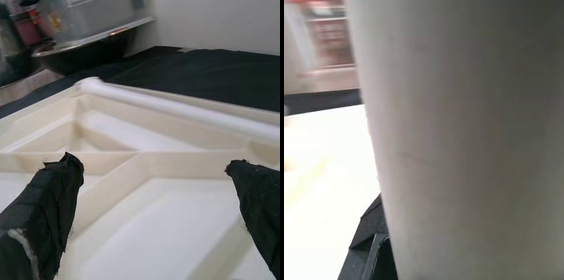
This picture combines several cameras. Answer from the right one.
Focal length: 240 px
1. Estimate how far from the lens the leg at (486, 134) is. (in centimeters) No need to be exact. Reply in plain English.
About 4 centimeters from the camera.
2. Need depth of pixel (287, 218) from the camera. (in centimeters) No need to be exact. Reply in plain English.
Estimated at 27 centimeters.
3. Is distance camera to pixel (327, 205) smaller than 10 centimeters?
No.
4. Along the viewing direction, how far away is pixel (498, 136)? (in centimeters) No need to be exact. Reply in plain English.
Estimated at 4 centimeters.
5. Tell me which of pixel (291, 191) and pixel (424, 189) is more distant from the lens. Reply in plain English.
It would be pixel (291, 191).
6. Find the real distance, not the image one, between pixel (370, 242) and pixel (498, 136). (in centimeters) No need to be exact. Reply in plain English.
I get 5 centimeters.
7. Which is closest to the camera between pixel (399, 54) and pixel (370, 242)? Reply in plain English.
Pixel (399, 54) is nearer.
